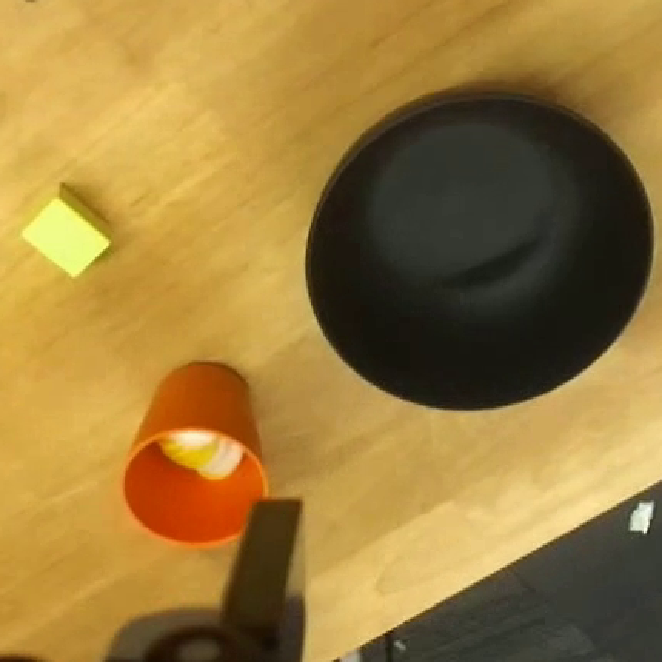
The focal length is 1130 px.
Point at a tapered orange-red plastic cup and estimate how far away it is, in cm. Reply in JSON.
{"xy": [190, 508], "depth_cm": 62.8}
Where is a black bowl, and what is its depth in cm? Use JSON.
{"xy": [478, 270], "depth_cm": 61.7}
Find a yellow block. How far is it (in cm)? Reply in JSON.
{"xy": [66, 236], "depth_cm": 56.7}
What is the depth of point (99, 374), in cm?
64.6
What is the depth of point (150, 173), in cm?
58.1
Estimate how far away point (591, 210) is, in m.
0.583
